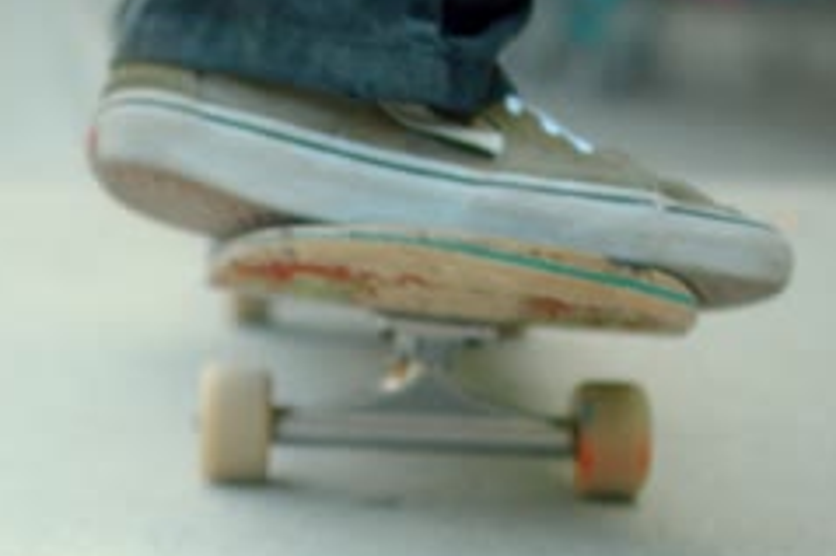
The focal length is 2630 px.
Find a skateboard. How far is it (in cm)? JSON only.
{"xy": [431, 344], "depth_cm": 120.1}
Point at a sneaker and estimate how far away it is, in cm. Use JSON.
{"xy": [411, 176], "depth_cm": 112.8}
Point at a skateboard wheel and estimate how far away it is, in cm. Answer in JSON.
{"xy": [236, 424], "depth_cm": 117.1}
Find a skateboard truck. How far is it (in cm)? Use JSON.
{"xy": [428, 417], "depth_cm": 117.2}
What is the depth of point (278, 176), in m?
1.141
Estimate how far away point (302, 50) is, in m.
1.139
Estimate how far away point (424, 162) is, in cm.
113.0
